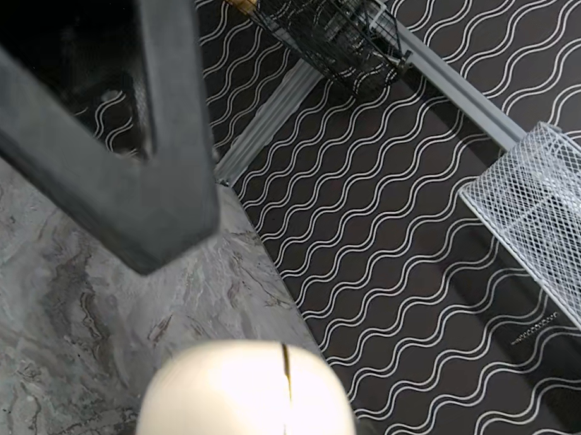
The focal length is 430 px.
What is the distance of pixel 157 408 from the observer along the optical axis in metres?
0.078

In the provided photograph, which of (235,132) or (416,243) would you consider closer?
(416,243)

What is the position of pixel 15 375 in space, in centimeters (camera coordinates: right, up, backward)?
(-22.4, -12.0, -31.9)

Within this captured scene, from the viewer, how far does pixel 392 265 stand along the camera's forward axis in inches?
27.03

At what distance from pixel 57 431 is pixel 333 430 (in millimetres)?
329

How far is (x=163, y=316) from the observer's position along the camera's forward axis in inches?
18.91

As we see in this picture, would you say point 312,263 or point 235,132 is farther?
point 235,132

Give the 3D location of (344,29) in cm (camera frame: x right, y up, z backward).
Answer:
(8.5, 29.9, -72.7)

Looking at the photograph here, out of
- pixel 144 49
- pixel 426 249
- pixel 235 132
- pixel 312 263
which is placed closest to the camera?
pixel 144 49

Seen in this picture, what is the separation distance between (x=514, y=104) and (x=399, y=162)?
16.9 centimetres

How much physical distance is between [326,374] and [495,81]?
65.7cm

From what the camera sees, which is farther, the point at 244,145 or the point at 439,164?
the point at 244,145

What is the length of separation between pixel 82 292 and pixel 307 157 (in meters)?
0.490

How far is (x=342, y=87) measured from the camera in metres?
0.782

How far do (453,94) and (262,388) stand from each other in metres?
0.631

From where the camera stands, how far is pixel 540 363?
568 mm

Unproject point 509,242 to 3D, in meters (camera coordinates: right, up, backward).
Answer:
(0.224, -0.024, -0.472)

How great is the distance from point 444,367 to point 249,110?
1.730ft

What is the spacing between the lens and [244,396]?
0.078 meters

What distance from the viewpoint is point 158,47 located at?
6.8cm

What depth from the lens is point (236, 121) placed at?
814 mm

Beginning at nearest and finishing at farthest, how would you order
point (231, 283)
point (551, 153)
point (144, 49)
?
point (144, 49) → point (551, 153) → point (231, 283)

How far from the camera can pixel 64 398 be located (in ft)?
1.105
